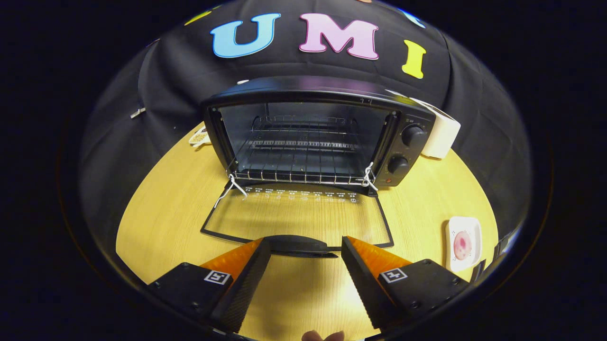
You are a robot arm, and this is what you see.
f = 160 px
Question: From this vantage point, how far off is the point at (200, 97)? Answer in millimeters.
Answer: 560 millimeters

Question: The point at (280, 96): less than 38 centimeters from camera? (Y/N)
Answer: Y

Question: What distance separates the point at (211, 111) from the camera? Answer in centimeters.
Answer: 16.9 centimeters

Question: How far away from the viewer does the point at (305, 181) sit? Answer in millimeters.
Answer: 255 millimeters

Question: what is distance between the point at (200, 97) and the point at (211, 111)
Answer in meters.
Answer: 0.685 meters

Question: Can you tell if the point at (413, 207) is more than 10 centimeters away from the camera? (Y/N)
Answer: Y

